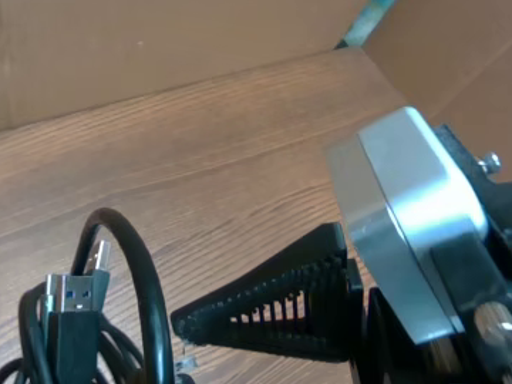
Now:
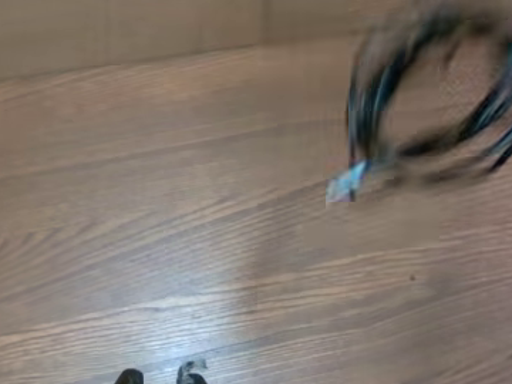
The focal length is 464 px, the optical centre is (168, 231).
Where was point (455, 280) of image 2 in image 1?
hidden
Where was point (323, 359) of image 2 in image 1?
out of view
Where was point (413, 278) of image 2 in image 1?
hidden
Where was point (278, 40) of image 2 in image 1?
[93, 106]
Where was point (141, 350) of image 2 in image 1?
out of view
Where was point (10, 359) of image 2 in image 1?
out of view
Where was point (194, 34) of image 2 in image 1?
out of view
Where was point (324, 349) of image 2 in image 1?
out of view
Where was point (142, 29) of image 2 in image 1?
out of view
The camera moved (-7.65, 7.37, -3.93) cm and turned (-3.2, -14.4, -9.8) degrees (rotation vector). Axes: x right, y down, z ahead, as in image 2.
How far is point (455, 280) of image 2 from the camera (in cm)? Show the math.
Same point in image 1: hidden, so can't triangulate
Estimated depth: about 61.3 cm
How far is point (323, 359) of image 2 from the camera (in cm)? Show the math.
Same point in image 1: out of view, so can't triangulate
Estimated depth: about 56.1 cm
